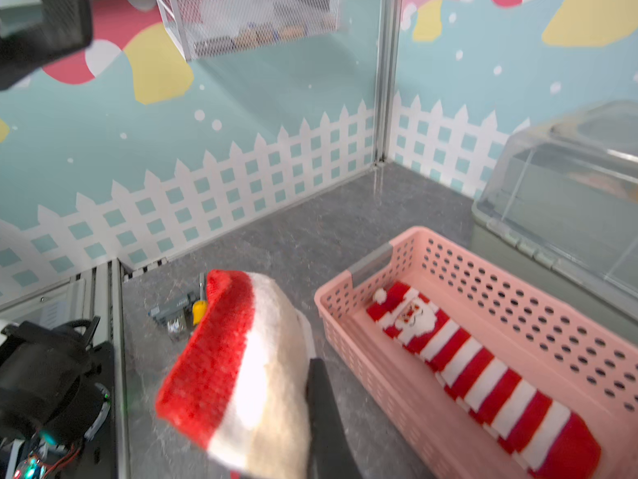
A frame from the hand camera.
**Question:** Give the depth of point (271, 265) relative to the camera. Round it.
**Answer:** about 52 centimetres

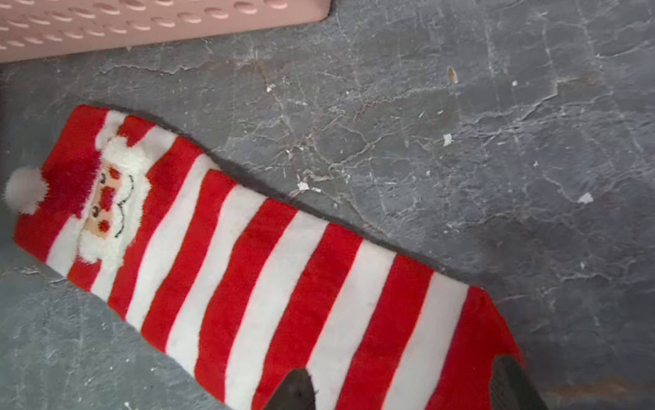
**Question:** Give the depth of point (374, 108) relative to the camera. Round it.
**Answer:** about 17 centimetres

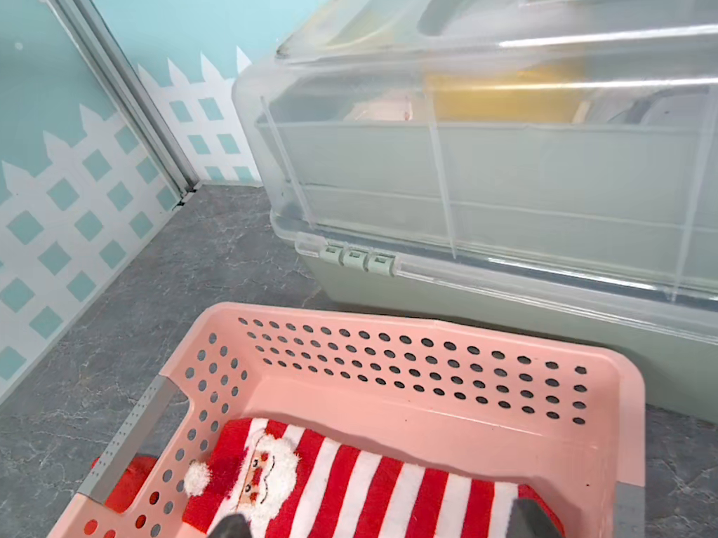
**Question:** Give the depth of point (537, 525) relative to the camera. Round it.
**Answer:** about 9 centimetres

